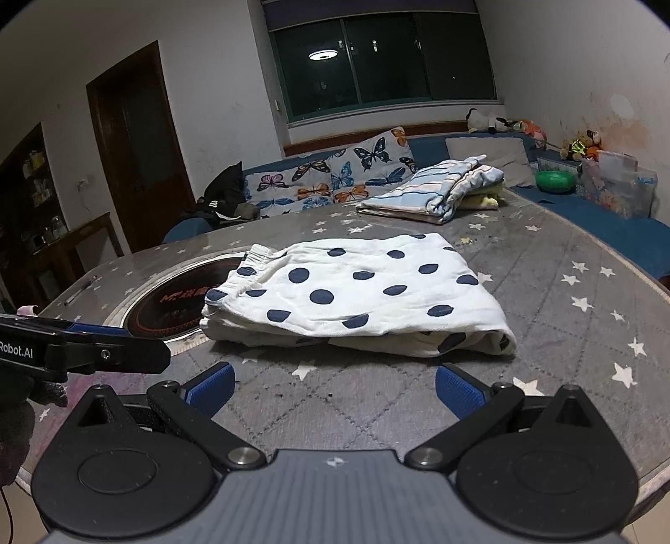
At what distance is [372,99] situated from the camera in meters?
2.48

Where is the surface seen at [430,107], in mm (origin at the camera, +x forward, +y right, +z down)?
(2305, 849, -1607)

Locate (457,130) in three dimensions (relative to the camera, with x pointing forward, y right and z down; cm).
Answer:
(211.0, 98.8, -127.8)

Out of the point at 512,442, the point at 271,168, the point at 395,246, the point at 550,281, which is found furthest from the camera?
the point at 271,168

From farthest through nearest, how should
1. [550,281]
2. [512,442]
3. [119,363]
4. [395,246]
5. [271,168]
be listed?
1. [271,168]
2. [395,246]
3. [550,281]
4. [119,363]
5. [512,442]

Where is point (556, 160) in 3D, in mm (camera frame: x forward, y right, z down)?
(1549, 1487, -870)

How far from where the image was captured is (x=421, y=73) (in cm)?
232.6

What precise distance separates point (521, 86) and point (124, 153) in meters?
3.52

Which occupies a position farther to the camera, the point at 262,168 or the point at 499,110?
the point at 499,110

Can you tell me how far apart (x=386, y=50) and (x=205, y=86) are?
1667 mm

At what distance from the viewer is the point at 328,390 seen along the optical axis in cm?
21.4

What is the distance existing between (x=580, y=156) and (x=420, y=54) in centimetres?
179.7

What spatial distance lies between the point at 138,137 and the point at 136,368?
2.84m

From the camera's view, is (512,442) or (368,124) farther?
(368,124)

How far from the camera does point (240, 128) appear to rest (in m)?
2.00

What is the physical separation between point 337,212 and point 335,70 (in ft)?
8.30

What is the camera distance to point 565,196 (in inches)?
54.41

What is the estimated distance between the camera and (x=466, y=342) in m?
0.20

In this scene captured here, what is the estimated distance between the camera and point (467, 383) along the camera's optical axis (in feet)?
0.36

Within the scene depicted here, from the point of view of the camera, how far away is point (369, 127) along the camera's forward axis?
2.39 metres

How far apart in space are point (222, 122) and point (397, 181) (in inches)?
53.53

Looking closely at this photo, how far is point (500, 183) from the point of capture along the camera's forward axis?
468mm

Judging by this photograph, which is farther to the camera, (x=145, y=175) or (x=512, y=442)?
(x=145, y=175)
